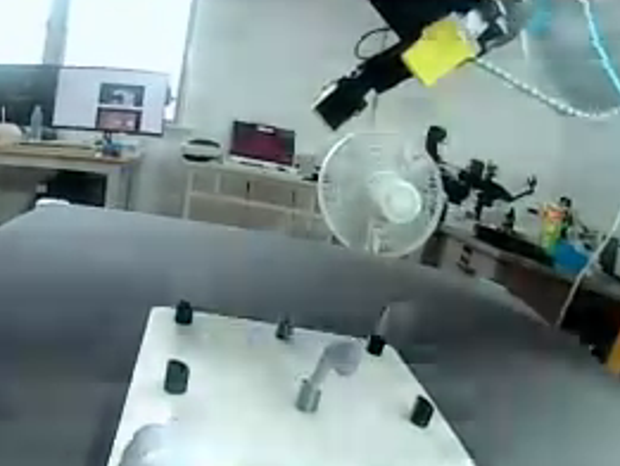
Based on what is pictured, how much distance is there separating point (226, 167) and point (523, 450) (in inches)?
84.33

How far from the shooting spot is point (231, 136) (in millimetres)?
2665

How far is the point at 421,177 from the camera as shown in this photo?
125.2 centimetres

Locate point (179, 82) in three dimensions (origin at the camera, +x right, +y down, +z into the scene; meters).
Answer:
(-0.668, -0.864, 2.661)

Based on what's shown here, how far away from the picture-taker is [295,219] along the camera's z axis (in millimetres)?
2504

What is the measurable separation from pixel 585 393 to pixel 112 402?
1.258 feet

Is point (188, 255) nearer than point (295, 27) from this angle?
Yes

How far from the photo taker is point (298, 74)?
276.3 cm

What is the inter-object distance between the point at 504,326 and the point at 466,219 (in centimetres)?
148.2

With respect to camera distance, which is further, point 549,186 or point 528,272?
point 549,186

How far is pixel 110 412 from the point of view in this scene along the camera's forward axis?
182 millimetres

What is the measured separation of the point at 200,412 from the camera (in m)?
0.190

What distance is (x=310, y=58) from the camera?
276.0 centimetres

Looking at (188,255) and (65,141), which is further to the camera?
(65,141)

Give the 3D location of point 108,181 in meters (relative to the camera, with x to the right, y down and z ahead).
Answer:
(-0.872, -0.250, 2.093)

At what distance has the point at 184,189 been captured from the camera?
2.572 meters

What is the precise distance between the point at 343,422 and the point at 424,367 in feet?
0.424

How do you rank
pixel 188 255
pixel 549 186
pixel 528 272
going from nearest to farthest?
1. pixel 188 255
2. pixel 528 272
3. pixel 549 186

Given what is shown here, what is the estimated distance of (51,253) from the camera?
38.5cm

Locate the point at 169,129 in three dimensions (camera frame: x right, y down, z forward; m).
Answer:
(-0.712, -0.570, 2.579)

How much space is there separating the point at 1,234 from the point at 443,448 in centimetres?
42.8

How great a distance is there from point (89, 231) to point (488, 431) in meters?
0.418

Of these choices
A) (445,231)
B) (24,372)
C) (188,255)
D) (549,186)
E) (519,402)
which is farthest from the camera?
(549,186)
